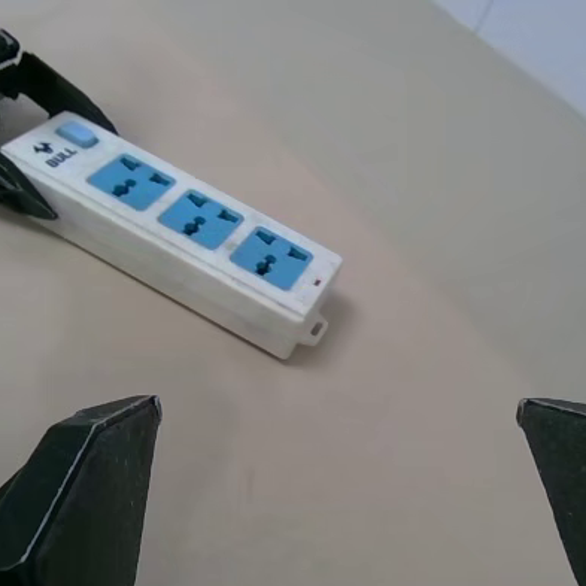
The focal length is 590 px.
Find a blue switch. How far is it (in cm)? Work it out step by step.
Position in the image: (75, 133)
Edge pixels: (61, 125), (96, 143)
Size in pixels = sqrt((96 - 61)^2 + (143 - 125)^2) = 39 px
Actual size: about 2.0 cm
Distance = focal length * actual size / size in pixels = 590 * 2.0 / 39 = 30.3 cm
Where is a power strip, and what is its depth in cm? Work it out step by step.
Position in the image: (215, 254)
Edge pixels: (10, 142), (318, 312)
Size in pixels = sqrt((318 - 10)^2 + (312 - 142)^2) = 352 px
Actual size: about 16.6 cm
Distance = focal length * actual size / size in pixels = 590 * 16.6 / 352 = 27.8 cm
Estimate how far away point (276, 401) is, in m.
0.283
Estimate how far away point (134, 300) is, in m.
0.291
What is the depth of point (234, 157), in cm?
36.5
